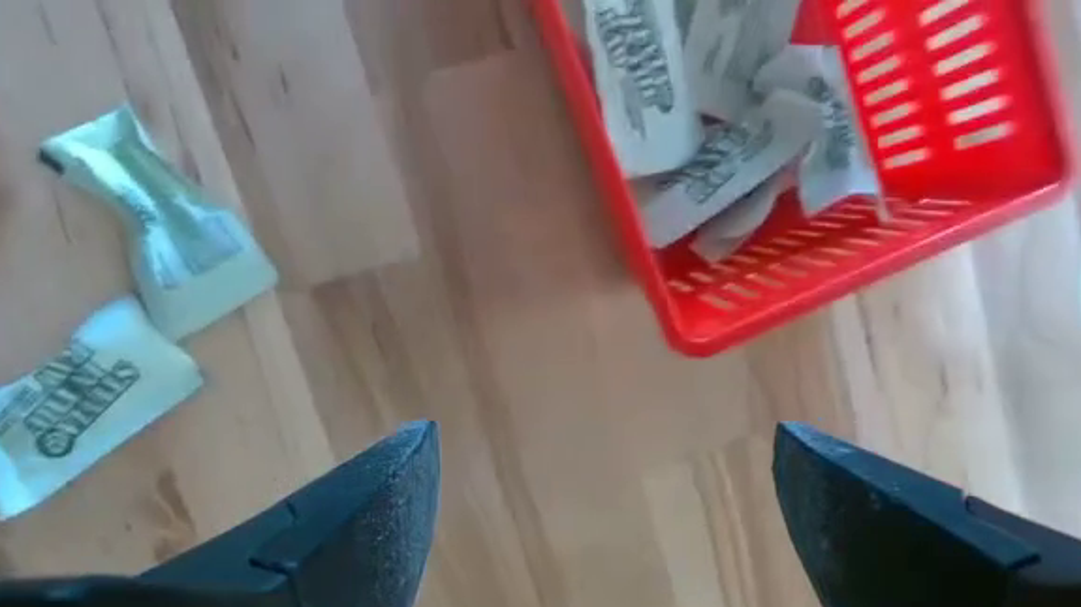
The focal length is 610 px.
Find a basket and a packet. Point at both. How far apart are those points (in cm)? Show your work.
Basket: at (954, 96), depth ~ 16.6 cm
Packet: at (40, 429), depth ~ 16.8 cm
Difference across the image ~ 26.9 cm
Depth difference = 16.8 - 16.6 = 0.2 cm
Distance = sqrt(difference across the image**2 + depth difference**2) = sqrt(26.9**2 + 0.2**2) = 26.9 cm
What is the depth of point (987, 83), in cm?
15.6
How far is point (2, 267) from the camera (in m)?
0.166
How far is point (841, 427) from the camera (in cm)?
20.6
